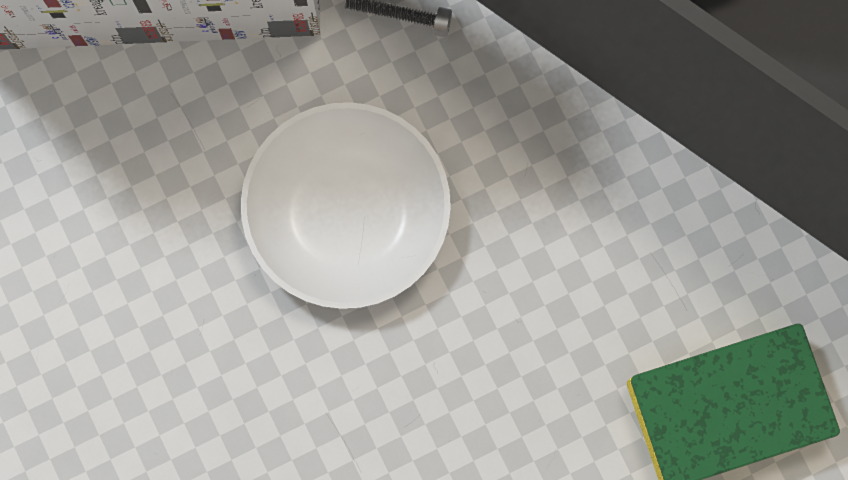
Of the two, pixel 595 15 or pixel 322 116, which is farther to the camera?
pixel 322 116

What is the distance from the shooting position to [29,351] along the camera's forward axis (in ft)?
2.922

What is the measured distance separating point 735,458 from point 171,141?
331mm

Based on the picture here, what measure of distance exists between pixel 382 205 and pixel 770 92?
0.749 ft

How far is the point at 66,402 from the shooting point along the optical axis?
886 mm

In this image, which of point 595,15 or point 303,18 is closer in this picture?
point 595,15

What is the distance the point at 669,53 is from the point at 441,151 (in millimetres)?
157

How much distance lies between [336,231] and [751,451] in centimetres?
23.7

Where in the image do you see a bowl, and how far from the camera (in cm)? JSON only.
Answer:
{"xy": [345, 205], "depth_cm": 90.0}

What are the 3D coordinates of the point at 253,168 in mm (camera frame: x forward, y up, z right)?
(884, 36, -86)

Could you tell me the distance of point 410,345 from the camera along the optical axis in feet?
2.925

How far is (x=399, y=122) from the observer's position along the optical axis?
88.8 centimetres

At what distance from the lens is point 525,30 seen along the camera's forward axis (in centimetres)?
91.2

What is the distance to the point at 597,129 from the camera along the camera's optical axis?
91.1 cm

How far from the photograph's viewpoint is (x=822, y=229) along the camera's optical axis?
2.887ft

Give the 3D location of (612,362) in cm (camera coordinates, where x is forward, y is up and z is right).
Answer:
(89.1, -6.3, 9.6)

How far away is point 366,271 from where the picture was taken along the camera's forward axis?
89.2cm
